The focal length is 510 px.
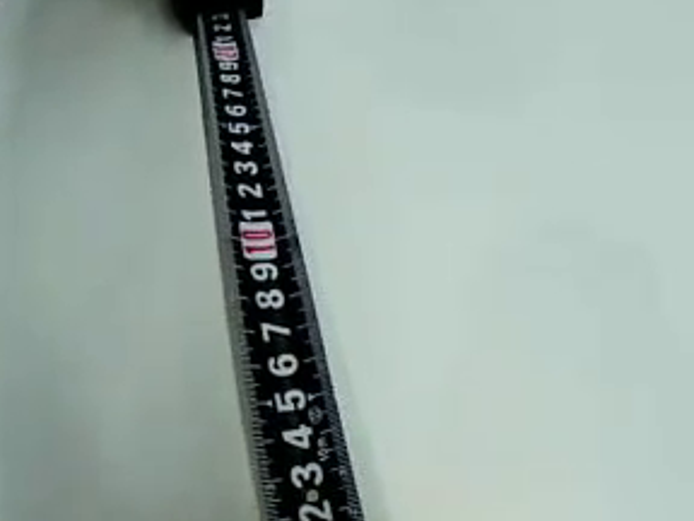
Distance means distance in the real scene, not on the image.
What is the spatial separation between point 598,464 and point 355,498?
7.3cm

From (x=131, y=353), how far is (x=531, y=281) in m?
0.13

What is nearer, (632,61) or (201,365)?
(201,365)

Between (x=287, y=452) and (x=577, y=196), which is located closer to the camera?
(x=287, y=452)

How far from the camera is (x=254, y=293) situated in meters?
0.14

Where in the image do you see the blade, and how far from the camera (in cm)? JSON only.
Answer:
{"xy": [261, 281], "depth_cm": 14.6}

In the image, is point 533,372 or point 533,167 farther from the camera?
point 533,167

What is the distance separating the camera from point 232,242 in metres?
0.15

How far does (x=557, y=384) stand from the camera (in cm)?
13.9

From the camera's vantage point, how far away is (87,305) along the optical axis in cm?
15.7

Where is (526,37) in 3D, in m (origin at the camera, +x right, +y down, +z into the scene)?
(0.083, -0.107, 0.213)

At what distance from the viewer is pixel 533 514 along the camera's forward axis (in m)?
0.12

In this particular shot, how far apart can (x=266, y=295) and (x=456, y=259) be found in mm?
61

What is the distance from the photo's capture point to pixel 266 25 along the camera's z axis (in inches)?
8.72

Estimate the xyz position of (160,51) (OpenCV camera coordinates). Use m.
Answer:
(-0.087, -0.102, 0.219)

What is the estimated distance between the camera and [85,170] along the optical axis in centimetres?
18.6

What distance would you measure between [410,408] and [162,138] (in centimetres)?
13.9

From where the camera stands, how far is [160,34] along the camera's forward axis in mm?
226
